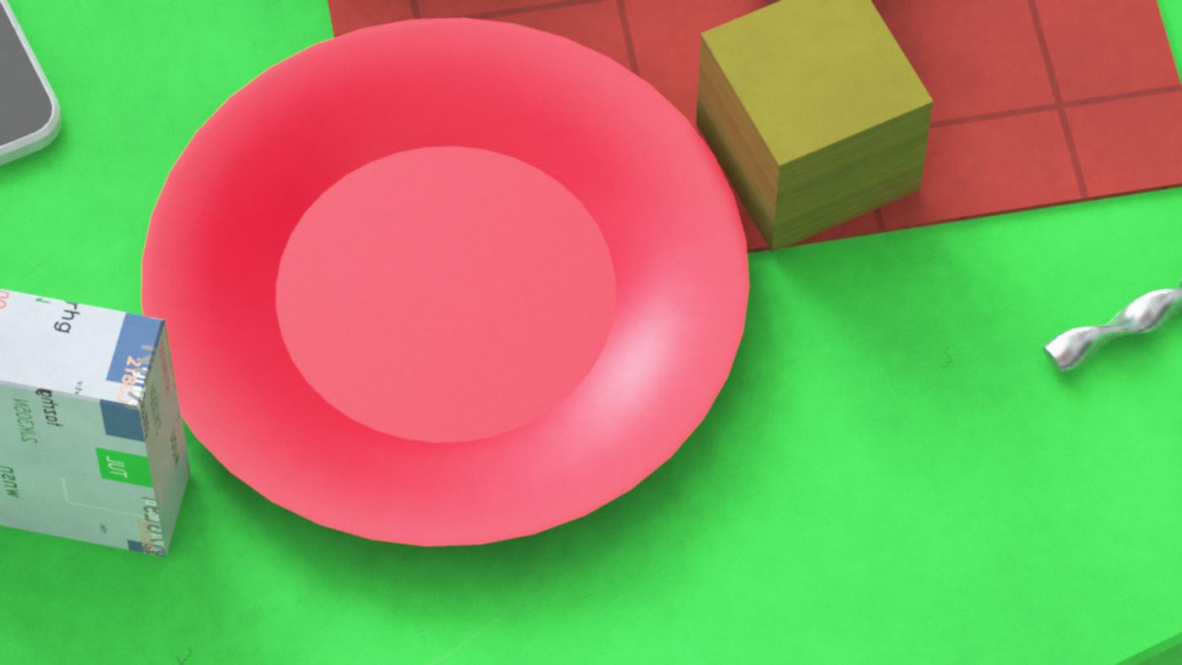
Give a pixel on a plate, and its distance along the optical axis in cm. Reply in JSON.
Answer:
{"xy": [446, 281], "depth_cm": 119.9}

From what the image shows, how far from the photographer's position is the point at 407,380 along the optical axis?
46.62 inches

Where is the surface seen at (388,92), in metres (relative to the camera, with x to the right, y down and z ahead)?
(-0.058, -0.069, 1.222)

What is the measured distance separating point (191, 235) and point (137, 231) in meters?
0.025

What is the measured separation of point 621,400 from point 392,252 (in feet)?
0.268

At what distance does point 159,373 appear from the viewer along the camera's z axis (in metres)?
1.106

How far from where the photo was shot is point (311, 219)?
3.966ft

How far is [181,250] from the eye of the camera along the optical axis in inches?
46.98

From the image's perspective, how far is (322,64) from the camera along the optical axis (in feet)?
4.010

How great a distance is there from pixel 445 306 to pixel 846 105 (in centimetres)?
12.5

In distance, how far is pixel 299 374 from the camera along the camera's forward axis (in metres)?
1.184

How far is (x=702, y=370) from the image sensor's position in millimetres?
1175

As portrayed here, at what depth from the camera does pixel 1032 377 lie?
1.193m

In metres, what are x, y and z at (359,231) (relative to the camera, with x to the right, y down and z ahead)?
(-0.065, -0.028, 1.207)

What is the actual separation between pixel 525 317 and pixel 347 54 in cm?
9.6
